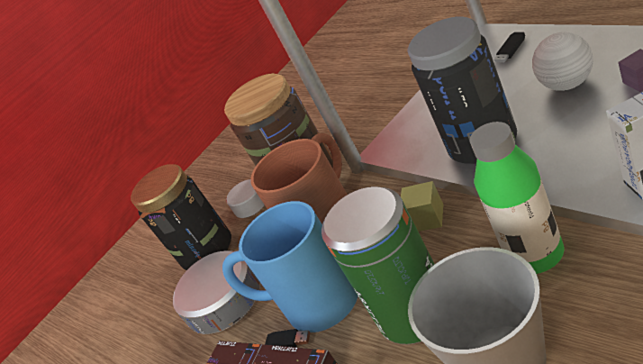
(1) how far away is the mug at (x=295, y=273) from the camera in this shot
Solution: The mug at (x=295, y=273) sits about 0.579 m away.
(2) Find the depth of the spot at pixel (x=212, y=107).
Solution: The camera is 1.159 m from the spot at pixel (x=212, y=107).
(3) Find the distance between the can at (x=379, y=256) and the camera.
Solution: Its depth is about 0.502 m.
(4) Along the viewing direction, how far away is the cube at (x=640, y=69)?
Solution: About 0.642 m from the camera.
